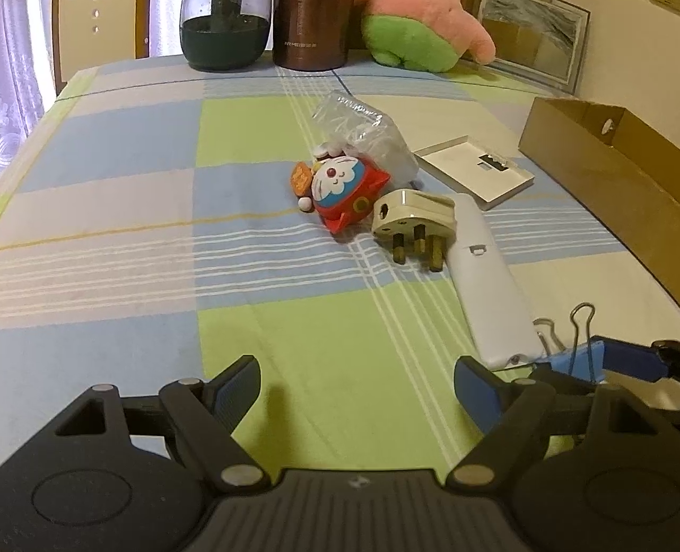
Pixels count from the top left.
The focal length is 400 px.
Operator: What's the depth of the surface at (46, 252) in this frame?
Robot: 8.4 inches
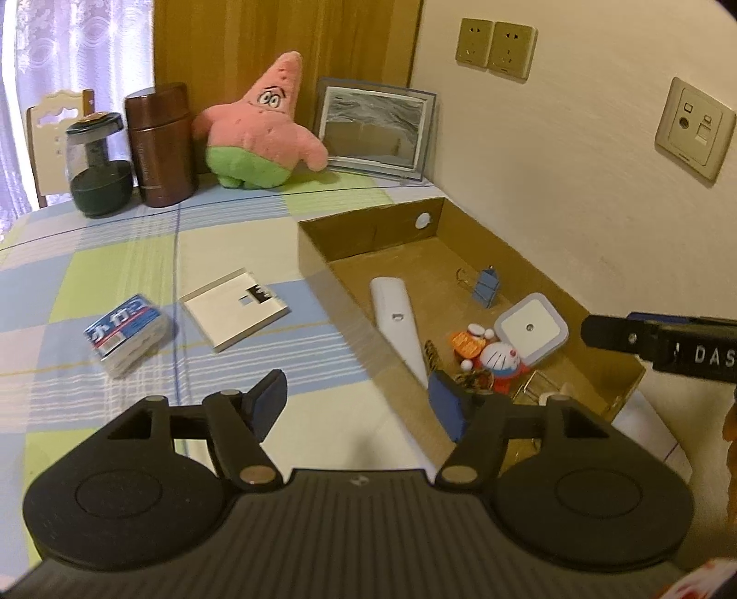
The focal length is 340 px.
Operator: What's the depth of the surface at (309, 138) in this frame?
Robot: 20.2 inches
